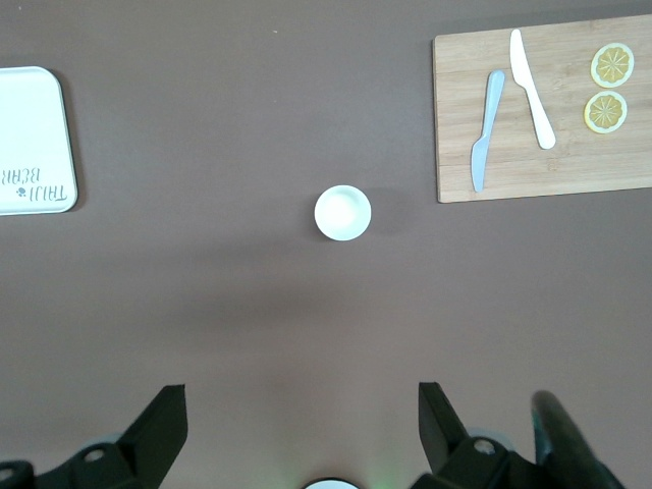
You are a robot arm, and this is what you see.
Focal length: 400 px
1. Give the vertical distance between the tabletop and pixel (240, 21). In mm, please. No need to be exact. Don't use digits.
zero millimetres
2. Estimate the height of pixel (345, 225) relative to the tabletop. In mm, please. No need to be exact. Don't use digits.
thirty-eight millimetres
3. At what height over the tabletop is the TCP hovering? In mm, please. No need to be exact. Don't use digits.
four hundred seventy millimetres
